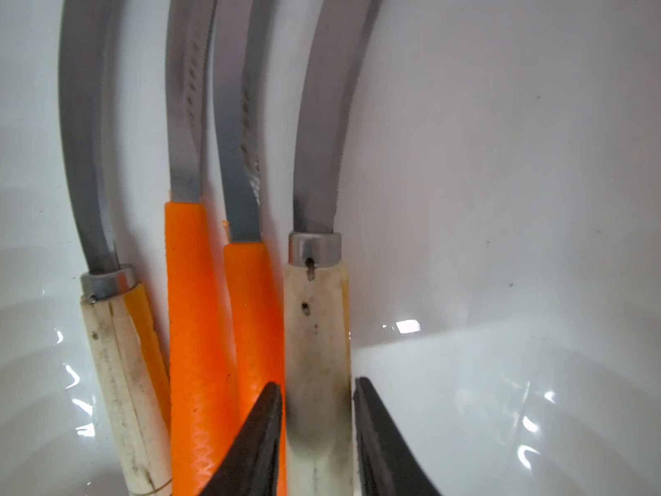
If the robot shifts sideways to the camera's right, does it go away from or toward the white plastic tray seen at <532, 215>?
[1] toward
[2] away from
1
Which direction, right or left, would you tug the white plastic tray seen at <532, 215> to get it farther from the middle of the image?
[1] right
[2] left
1
